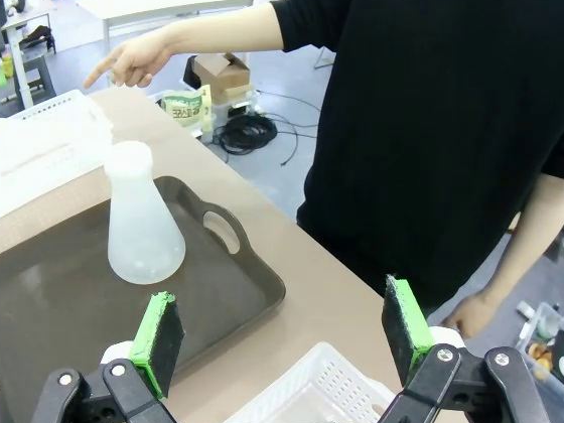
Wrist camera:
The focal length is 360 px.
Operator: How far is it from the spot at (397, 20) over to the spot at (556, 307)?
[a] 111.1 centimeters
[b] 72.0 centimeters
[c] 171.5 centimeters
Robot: [c] 171.5 centimeters
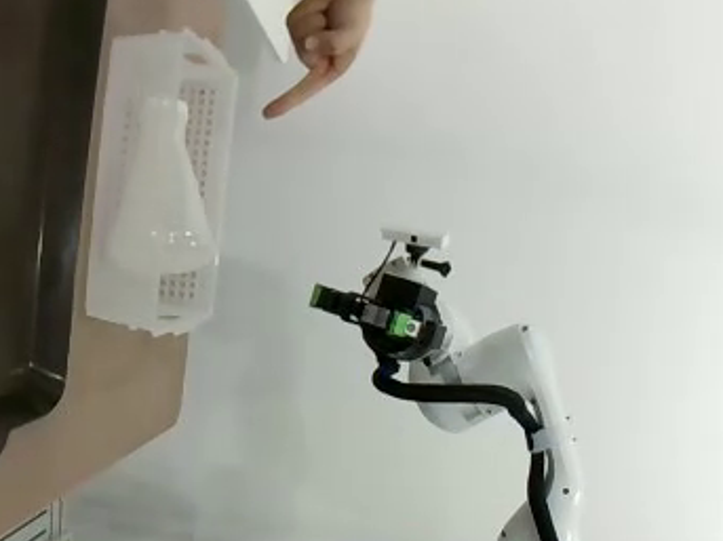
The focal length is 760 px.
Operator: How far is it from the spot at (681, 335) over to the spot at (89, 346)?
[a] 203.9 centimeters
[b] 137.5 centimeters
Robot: [b] 137.5 centimeters
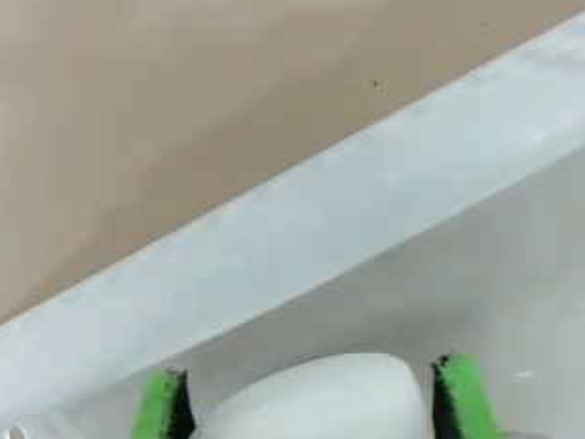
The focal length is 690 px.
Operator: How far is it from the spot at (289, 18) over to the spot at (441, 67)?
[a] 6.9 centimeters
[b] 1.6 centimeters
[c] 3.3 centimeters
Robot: [c] 3.3 centimeters
